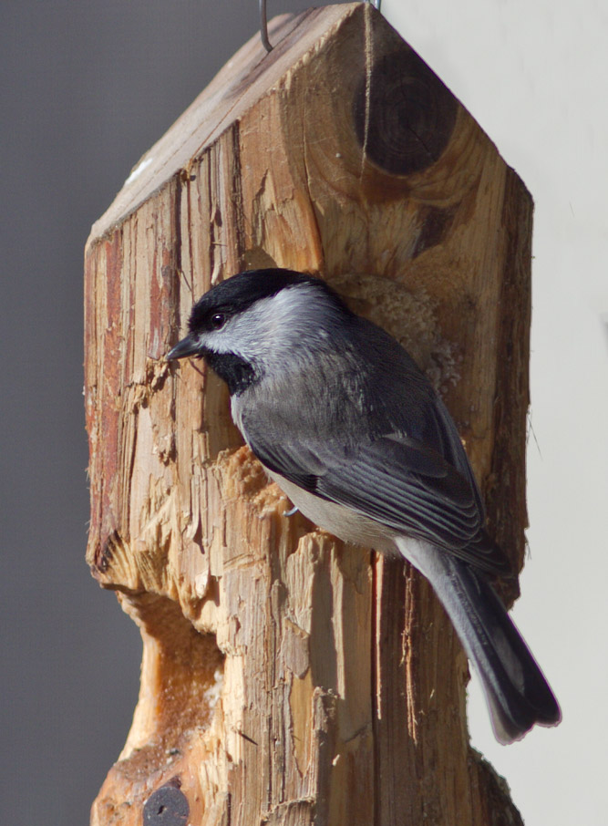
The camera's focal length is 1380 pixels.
The dark knot in wood at <403, 114> is how far from the camera?
(1) 12 inches
(2) 20 inches
Answer: (1) 12 inches
How far should the jaws open to grab the dark knot in wood at <403, 114>? A rough figure will do.
Answer: 1 inch
Can u tell how long the chickadee at <366, 459> is
(1) 2 inches
(2) 9 inches
(3) 5 inches
(4) 18 inches
Answer: (3) 5 inches
